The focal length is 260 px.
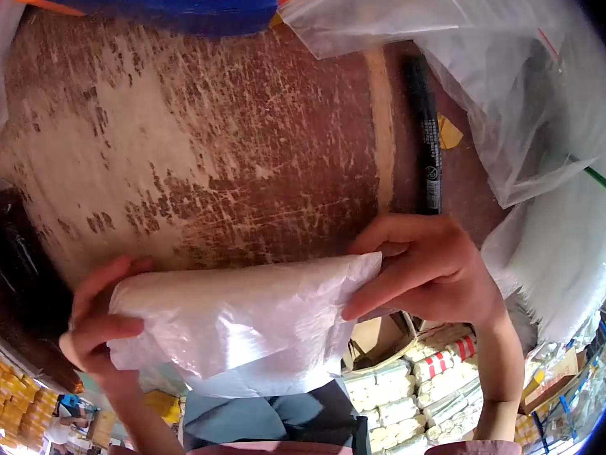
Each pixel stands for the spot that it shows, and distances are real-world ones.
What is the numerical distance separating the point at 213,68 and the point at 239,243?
119mm

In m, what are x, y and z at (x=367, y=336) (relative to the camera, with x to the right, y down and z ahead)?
(0.375, 0.596, 1.297)

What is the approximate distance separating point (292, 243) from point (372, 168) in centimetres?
8.0

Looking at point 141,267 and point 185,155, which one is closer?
point 185,155

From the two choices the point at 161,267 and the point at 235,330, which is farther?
the point at 161,267

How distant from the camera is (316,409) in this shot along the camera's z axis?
42.8 cm

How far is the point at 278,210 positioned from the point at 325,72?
9.6cm

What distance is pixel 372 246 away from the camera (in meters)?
0.164

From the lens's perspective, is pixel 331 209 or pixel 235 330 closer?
pixel 235 330

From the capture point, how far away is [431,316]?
0.492 feet

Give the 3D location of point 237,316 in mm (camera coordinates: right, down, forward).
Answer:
(-35, 50, 132)

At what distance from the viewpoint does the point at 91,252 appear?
14.8 centimetres

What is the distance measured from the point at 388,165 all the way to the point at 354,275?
8.4 cm

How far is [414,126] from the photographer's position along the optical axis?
16.4 cm

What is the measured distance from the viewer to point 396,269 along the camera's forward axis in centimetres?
15.3

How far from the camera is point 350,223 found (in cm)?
19.2

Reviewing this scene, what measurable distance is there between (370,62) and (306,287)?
14.4cm

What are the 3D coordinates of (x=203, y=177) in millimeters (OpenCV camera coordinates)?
(-62, -32, 150)

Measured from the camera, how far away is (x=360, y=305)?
15.3 cm

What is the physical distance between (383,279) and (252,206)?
9.8cm

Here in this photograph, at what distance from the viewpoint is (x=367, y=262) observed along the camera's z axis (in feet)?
0.495
